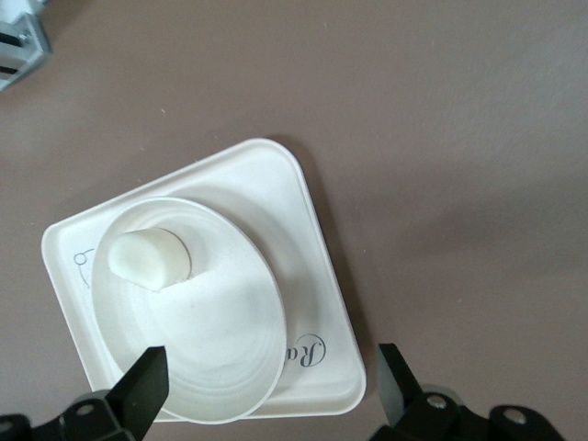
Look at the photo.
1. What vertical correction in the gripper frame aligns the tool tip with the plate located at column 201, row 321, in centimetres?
4.9 cm down
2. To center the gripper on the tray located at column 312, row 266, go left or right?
Right
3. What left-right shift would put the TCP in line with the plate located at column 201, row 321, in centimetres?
7.4 cm to the left
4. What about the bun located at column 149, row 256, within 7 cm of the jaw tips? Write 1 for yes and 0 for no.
0
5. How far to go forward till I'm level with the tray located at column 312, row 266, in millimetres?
About 111 mm
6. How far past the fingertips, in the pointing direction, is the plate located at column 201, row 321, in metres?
About 0.155 m
